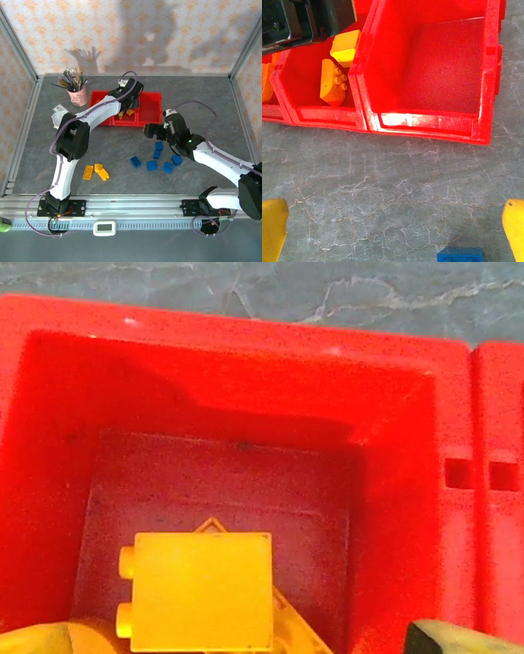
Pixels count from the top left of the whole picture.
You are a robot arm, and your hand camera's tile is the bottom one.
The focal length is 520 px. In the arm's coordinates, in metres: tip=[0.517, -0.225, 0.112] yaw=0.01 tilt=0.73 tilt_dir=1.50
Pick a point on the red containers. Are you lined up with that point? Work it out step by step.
Red containers: pixel (208, 360)
Where the gripper would land if lowered vertically: (223, 634)
Error right in the image ~ -0.004 m
Error up in the image ~ 0.068 m
Image right, in the arm's axes = (cos(yaw), sin(yaw)) = (cos(0.01), sin(0.01)) = (1.000, 0.010)
Image up, in the arm's axes = (-sin(yaw), cos(yaw)) = (-0.010, 1.000)
Move = error right * image right + error up * image up = -0.004 * (1.000, 0.010) + 0.068 * (-0.010, 1.000) = (-0.005, 0.068) m
Goal = tip + move = (0.517, -0.225) + (-0.005, 0.068) = (0.512, -0.157) m
Length of the move = sqrt((-0.005)**2 + 0.068**2) = 0.068 m
Lined up (within 0.02 m)? 0.068 >= 0.02, so no
